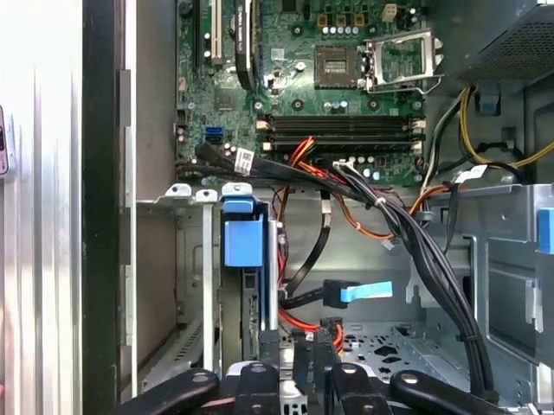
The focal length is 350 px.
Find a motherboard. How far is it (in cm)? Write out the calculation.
Position in the image: (275, 73)
Opposite edges: (177, 88), (424, 93)
Span in the image = sqrt((424 - 177)^2 + (93 - 88)^2) = 247 px
Physical span: about 24.2 cm
Distance from the camera = focal length * physical span / span in the image = 350 * 24.2 / 247 = 34.3 cm
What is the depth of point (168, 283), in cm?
31.8
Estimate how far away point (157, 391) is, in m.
0.097
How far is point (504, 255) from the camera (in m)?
0.220
